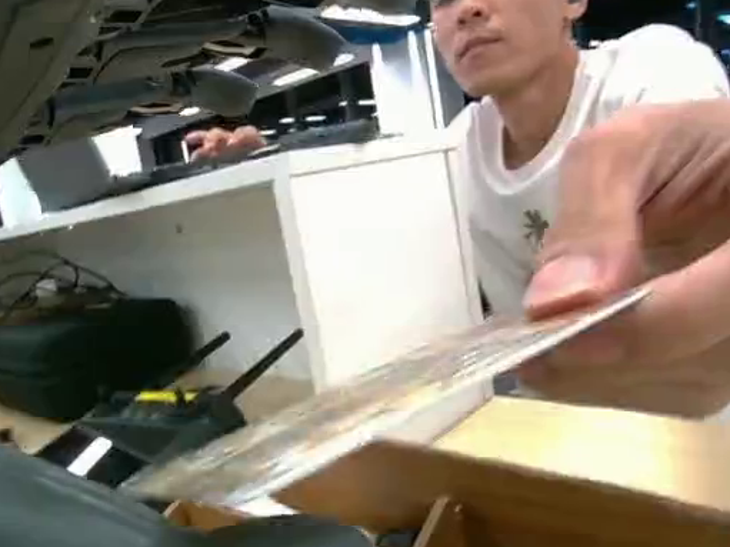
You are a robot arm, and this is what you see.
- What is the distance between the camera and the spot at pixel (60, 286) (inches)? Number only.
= 33
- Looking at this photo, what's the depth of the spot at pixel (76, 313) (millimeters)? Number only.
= 726
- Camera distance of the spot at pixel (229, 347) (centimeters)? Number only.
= 71
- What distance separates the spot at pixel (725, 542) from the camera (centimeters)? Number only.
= 14
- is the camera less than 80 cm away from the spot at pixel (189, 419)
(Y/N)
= Y
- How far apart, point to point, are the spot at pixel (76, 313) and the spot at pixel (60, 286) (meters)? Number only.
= 0.15
